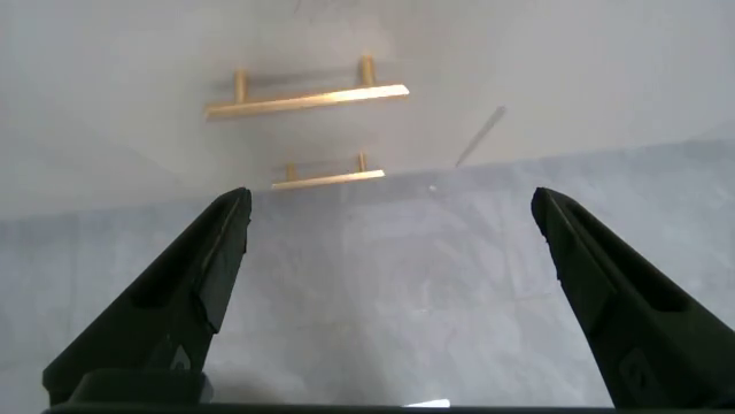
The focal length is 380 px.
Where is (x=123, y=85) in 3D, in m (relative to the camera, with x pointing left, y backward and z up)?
(0.177, -0.274, 0.088)

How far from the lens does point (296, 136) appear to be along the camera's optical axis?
411 millimetres

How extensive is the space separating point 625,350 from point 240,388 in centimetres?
72.3

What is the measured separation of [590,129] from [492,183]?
0.205m

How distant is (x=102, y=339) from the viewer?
0.070 metres

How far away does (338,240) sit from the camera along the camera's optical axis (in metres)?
0.697

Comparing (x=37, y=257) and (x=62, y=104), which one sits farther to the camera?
(x=37, y=257)

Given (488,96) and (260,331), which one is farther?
(260,331)

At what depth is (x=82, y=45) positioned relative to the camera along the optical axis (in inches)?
8.96

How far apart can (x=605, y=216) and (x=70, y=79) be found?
79.8cm

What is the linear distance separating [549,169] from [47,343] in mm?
996

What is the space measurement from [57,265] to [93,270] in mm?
71

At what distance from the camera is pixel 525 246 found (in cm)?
68.9

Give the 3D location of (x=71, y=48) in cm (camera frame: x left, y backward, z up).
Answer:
(18.0, -22.8, 9.6)

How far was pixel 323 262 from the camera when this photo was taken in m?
0.693

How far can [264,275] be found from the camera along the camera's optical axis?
27.26 inches

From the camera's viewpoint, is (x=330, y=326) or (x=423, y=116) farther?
(x=330, y=326)

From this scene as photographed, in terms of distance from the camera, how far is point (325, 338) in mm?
684

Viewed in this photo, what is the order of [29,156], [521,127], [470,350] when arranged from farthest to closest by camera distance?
[470,350] > [521,127] > [29,156]

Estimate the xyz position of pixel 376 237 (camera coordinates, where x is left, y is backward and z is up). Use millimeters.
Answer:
(-21, -697, -59)

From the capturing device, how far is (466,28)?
27.0 centimetres

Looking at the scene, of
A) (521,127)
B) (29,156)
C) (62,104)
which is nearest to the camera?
(62,104)

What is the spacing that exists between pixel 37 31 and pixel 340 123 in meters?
0.247
